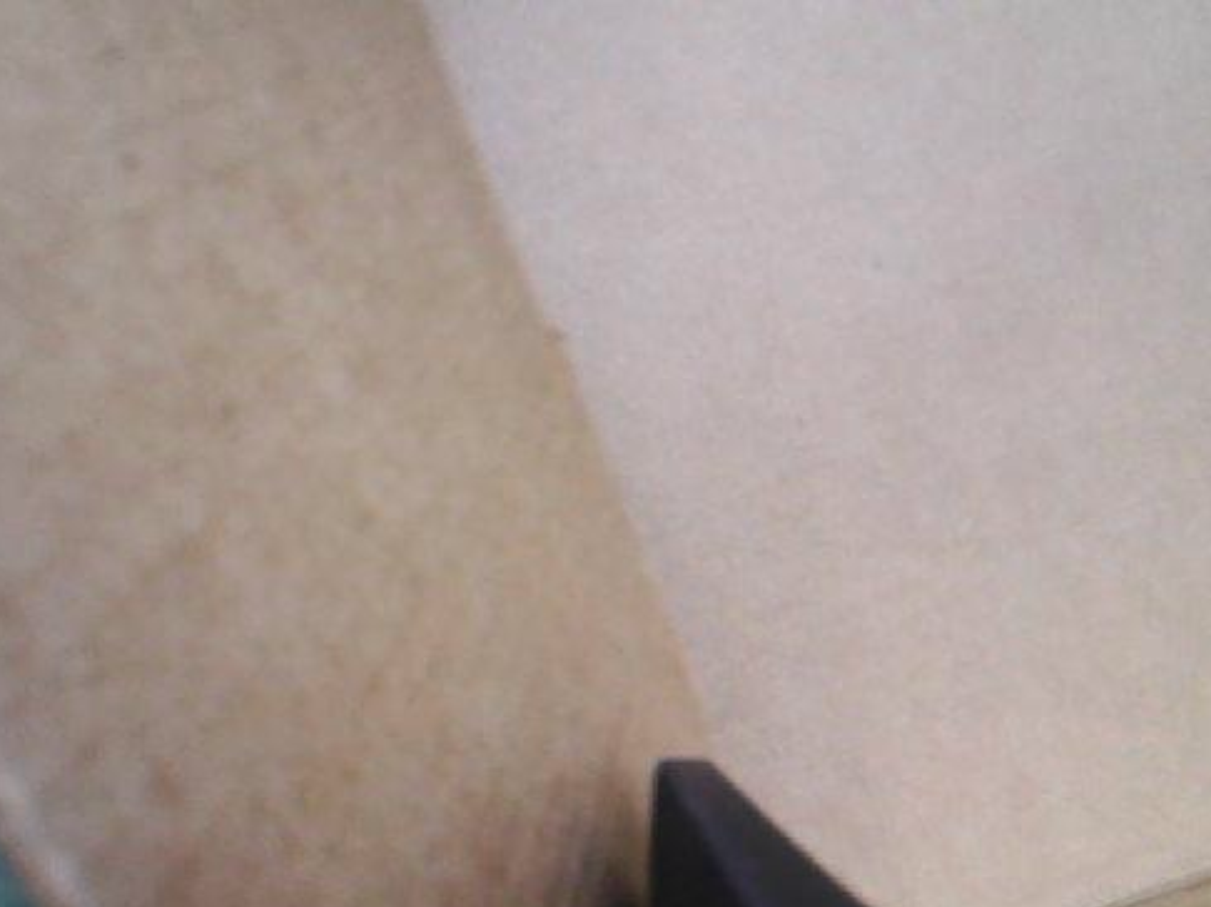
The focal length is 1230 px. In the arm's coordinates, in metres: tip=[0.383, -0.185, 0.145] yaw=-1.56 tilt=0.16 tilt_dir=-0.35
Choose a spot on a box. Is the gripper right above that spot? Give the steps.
Box: at (292, 574)
Spot straight below the gripper: (470, 860)
Gap right in the image ≈ -0.014 m
Gap up in the image ≈ 0.036 m
Image right, in the arm's axes = (cos(yaw), sin(yaw)) = (cos(-1.56), sin(-1.56)) = (0.011, -1.000)
Image up, in the arm's axes = (-sin(yaw), cos(yaw)) = (1.000, 0.011)
Move = gap right × image right + gap up × image up = -0.014 × (0.011, -1.000) + 0.036 × (1.000, 0.011) = (0.036, 0.014) m
Target = tip + move = (0.383, -0.185) + (0.036, 0.014) = (0.419, -0.171) m
Length of the move = √(0.036² + 0.014²) = 0.039 m
Lined up (within 0.02 m)? 0.039 ≥ 0.02, so no
